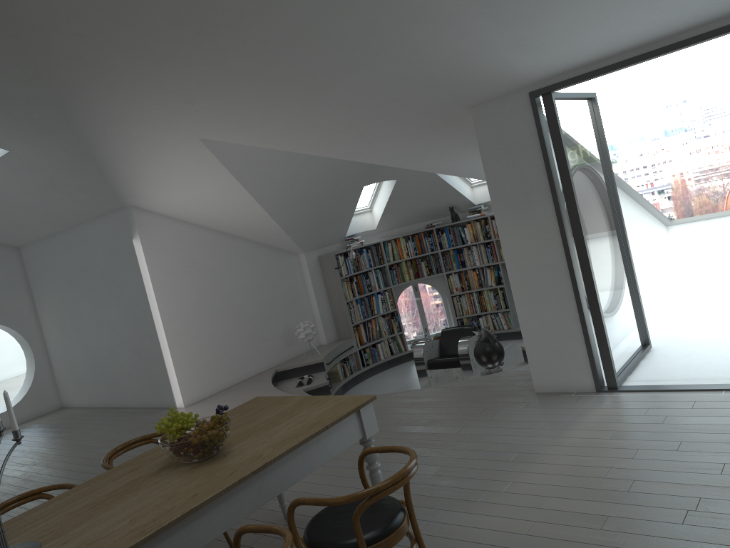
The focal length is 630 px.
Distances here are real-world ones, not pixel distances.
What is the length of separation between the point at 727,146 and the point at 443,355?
50.0ft

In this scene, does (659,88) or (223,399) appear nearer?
(223,399)

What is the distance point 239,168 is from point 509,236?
3.07 m

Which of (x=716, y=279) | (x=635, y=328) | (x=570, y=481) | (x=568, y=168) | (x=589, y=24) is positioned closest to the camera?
(x=570, y=481)

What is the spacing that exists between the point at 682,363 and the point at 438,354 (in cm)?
391

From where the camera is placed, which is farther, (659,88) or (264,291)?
(659,88)

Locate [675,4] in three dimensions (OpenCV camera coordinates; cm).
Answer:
(191, -154, 389)

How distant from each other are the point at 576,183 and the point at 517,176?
70.7 ft

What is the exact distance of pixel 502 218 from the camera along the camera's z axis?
17.1 ft

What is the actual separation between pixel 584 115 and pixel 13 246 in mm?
16699

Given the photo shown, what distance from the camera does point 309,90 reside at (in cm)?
500

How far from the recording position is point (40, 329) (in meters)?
10.0

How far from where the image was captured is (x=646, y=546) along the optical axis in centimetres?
290

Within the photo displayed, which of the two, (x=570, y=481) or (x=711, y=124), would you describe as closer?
(x=570, y=481)

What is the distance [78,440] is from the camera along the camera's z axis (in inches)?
299

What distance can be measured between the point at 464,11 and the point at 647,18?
3.86 feet

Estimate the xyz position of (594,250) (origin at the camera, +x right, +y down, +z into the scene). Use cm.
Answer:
(896, -16, 2471)

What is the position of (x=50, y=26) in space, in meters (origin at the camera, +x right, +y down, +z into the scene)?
(-2.12, -1.54, 4.27)

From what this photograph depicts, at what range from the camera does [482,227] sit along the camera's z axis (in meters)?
10.2

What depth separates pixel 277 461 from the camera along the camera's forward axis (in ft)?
9.75

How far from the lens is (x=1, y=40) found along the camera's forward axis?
4435 millimetres

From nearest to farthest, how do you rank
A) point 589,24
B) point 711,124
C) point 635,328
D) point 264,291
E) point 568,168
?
1. point 589,24
2. point 568,168
3. point 264,291
4. point 635,328
5. point 711,124

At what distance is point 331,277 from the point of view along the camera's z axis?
9933 millimetres
